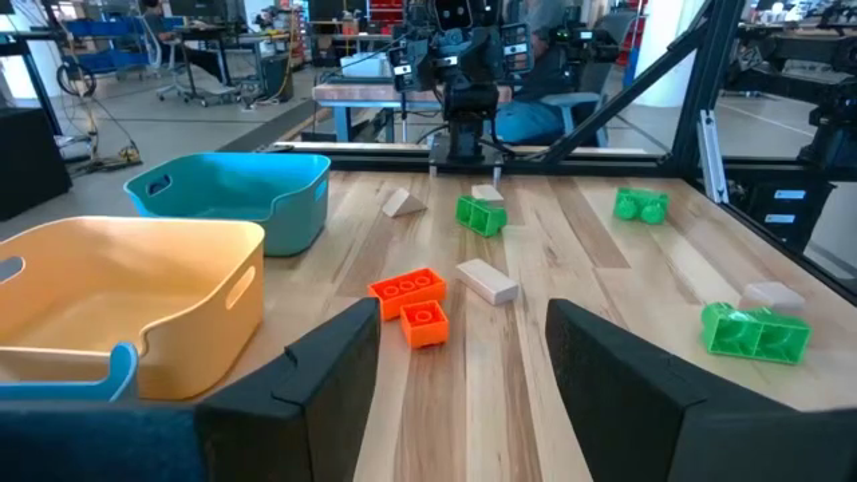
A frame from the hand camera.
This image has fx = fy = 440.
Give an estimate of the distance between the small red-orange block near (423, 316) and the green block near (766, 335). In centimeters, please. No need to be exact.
27cm.
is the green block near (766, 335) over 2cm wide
Yes.
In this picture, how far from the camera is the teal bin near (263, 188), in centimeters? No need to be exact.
58cm.
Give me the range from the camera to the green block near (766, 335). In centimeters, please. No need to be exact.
33cm.
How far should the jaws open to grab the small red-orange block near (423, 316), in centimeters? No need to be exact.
4cm.
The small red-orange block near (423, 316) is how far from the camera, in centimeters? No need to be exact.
36cm.
